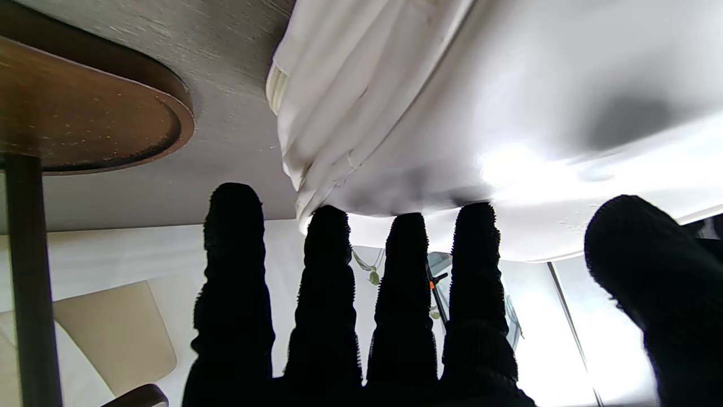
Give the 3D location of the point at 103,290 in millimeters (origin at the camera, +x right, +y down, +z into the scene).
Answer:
(-299, 101, 343)

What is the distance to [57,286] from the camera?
312 mm

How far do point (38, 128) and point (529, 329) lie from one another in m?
4.064

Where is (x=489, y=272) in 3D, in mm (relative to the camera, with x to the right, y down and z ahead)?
(43, 25, 109)

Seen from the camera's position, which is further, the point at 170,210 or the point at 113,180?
the point at 170,210

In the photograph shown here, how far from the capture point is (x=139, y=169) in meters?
0.239

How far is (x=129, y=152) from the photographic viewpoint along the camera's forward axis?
0.199 m

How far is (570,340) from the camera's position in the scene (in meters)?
3.368

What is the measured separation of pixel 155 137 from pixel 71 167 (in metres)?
0.061

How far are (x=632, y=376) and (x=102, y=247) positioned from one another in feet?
15.248

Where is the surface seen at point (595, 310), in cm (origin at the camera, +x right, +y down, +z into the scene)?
(242.9, 118.1, 329.1)

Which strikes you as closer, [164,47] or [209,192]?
[164,47]

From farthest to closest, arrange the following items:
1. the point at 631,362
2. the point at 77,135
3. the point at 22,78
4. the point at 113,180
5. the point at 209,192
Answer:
1. the point at 631,362
2. the point at 209,192
3. the point at 113,180
4. the point at 77,135
5. the point at 22,78

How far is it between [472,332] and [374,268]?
0.753 m

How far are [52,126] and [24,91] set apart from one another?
0.031m

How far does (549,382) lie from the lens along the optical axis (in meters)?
3.440

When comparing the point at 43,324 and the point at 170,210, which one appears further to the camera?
the point at 170,210

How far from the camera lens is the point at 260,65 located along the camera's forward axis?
164 mm

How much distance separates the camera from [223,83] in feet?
0.556

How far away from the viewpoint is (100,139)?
17.7 centimetres

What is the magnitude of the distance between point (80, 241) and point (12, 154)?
0.231 meters

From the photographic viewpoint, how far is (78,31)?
118 millimetres

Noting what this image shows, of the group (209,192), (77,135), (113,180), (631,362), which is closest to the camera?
(77,135)
